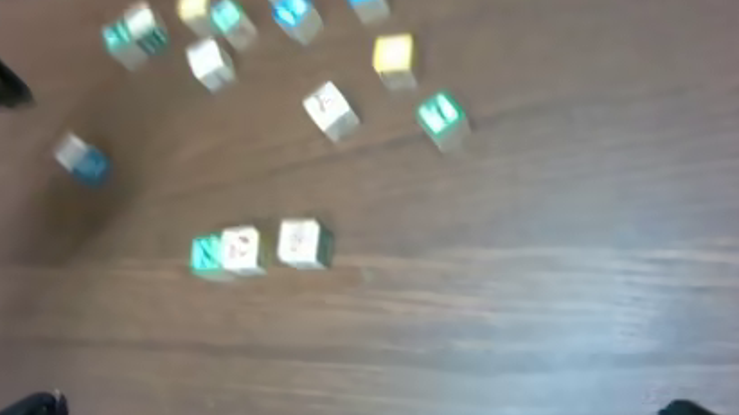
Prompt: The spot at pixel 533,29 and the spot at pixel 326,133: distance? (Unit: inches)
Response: Approximately 7.5 inches.

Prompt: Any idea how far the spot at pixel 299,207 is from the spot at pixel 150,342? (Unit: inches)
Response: Approximately 6.9 inches.

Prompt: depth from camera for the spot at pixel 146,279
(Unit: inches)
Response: Approximately 20.9 inches.

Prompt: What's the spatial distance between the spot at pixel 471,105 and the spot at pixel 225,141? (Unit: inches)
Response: Approximately 9.2 inches.

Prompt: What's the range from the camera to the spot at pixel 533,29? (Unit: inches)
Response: Approximately 18.8 inches.

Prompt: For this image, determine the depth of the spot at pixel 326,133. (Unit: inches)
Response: Approximately 19.4 inches.

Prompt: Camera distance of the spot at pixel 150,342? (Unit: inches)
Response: Approximately 19.9 inches.

